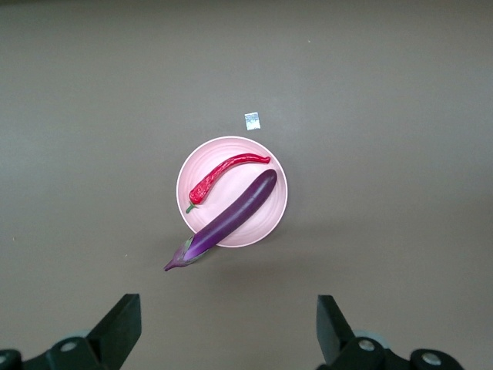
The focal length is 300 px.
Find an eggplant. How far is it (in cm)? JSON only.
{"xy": [254, 196], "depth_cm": 49.8}
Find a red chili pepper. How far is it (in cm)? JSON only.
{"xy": [199, 192], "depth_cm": 52.7}
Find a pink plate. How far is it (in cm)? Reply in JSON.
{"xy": [212, 152], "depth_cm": 53.5}
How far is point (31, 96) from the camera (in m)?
0.556
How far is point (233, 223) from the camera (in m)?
0.494
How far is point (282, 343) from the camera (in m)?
0.570
